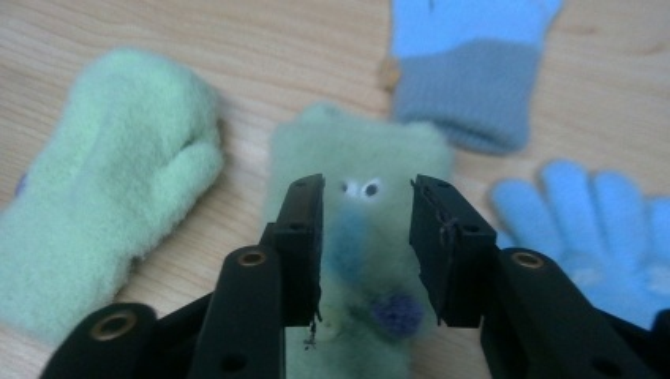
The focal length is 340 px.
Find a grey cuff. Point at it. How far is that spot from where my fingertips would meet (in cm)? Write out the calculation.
Where the fingertips would meet: at (361, 209), depth: about 11.2 cm
Grey cuff: at (466, 71), depth: about 15.5 cm
Forward = object depth - fingertip depth = 15.5 - 11.2 = 4.3 cm
Right of the fingertips: about 5.1 cm
Down from the fingertips: about -6.0 cm
Total distance = sqrt(forward^2 + right^2 + down^2) = sqrt(4.3^2 + 5.1^2 + (-6.0)^2) = 9.0 cm
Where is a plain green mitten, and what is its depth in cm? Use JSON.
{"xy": [103, 229], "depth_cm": 12.5}
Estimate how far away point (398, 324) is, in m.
0.091
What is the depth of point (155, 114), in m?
0.136
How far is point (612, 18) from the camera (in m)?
0.188
